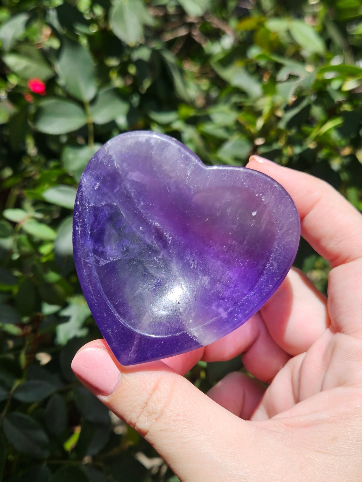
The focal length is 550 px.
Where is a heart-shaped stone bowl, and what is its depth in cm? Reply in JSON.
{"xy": [175, 245], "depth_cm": 17.1}
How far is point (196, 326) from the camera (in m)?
0.167
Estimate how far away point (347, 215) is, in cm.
18.4
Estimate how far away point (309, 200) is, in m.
0.186
